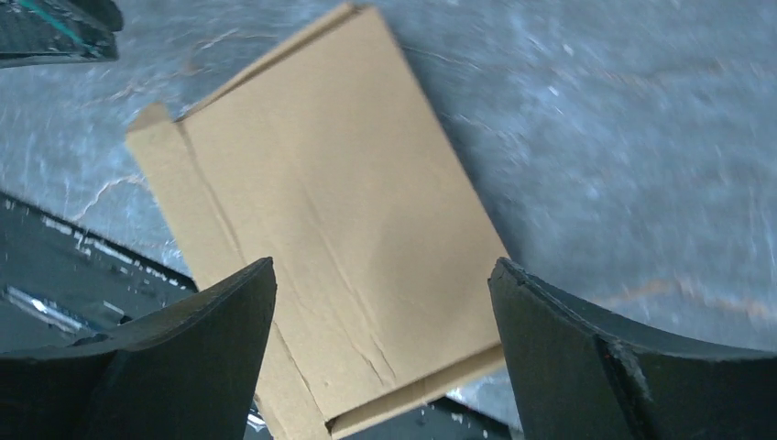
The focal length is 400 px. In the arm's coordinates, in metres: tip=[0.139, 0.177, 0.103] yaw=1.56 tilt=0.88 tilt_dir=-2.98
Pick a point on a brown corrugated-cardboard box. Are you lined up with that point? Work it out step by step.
Brown corrugated-cardboard box: at (306, 173)
Where the gripper would land if lowered vertically: (408, 249)
Error right in the picture ≈ -0.056 m
Error up in the picture ≈ 0.042 m
Picture right, in the arm's axes = (cos(yaw), sin(yaw)) = (cos(1.56), sin(1.56)) = (0.011, 1.000)
Picture up, in the arm's axes = (-sin(yaw), cos(yaw)) = (-1.000, 0.011)
Move = error right × picture right + error up × picture up = -0.056 × (0.011, 1.000) + 0.042 × (-1.000, 0.011) = (-0.043, -0.056) m
Goal = tip + move = (0.139, 0.177) + (-0.043, -0.056) = (0.096, 0.121) m
Distance to move = √((-0.043)² + (-0.056)²) = 0.071 m
Lined up (within 0.02 m)? 0.071 ≥ 0.02, so no
